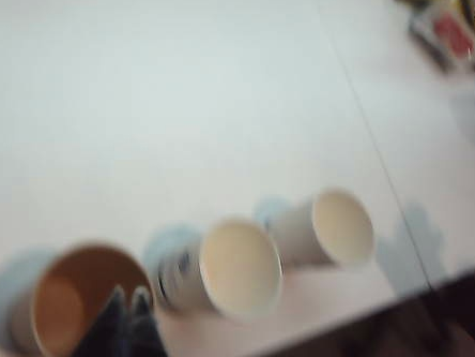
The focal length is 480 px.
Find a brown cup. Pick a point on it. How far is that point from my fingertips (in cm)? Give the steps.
Where the fingertips would meet: pixel (127, 313), depth ≈ 9.5 cm
Brown cup: pixel (60, 309), depth ≈ 35.1 cm
Forward = object depth - fingertip depth = 35.1 - 9.5 = 25.6 cm
Right of the fingertips ≈ -7.3 cm
Down from the fingertips ≈ 9.9 cm
Distance = sqrt(forward^2 + right^2 + down^2) = sqrt(25.6^2 + (-7.3)^2 + 9.9^2) = 28.4 cm
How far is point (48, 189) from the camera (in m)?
0.384
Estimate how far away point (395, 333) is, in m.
1.536
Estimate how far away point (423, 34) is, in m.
0.809
